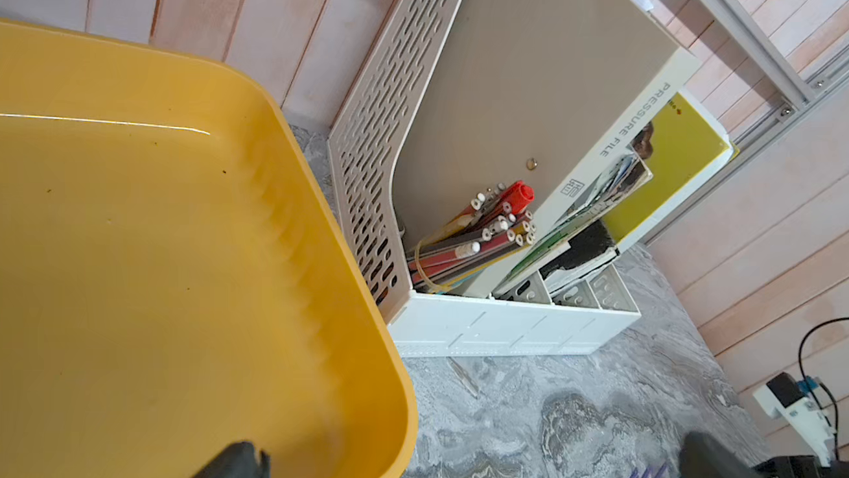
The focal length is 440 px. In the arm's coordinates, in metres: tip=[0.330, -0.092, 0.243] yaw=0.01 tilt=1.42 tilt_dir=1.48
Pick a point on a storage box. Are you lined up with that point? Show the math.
Storage box: at (59, 248)
Going straight down, the gripper lands: below the image
Offset right in the image ≈ -0.171 m
Offset up in the image ≈ 0.165 m
Image right, in the arm's axes = (cos(yaw), sin(yaw)) = (cos(0.01), sin(0.01)) = (1.000, 0.010)
Image up, in the arm's axes = (-sin(yaw), cos(yaw)) = (-0.010, 1.000)
Move = offset right × image right + offset up × image up = -0.171 × (1.000, 0.010) + 0.165 × (-0.010, 1.000) = (-0.173, 0.163) m
Goal = tip + move = (0.330, -0.092) + (-0.173, 0.163) = (0.157, 0.071) m
Distance to move = √((-0.173)² + 0.163²) = 0.238 m
Lined up (within 0.02 m)? 0.238 ≥ 0.02, so no
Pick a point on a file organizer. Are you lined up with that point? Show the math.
File organizer: at (389, 133)
Going straight down, the gripper lands: below the image
Offset right in the image ≈ -0.010 m
Offset up in the image ≈ 0.308 m
Image right, in the arm's axes = (cos(yaw), sin(yaw)) = (cos(0.01), sin(0.01)) = (1.000, 0.010)
Image up, in the arm's axes = (-sin(yaw), cos(yaw)) = (-0.010, 1.000)
Move = offset right × image right + offset up × image up = -0.010 × (1.000, 0.010) + 0.308 × (-0.010, 1.000) = (-0.013, 0.308) m
Goal = tip + move = (0.330, -0.092) + (-0.013, 0.308) = (0.317, 0.216) m
Distance to move = √((-0.013)² + 0.308²) = 0.308 m
Lined up (within 0.02 m)? 0.308 ≥ 0.02, so no
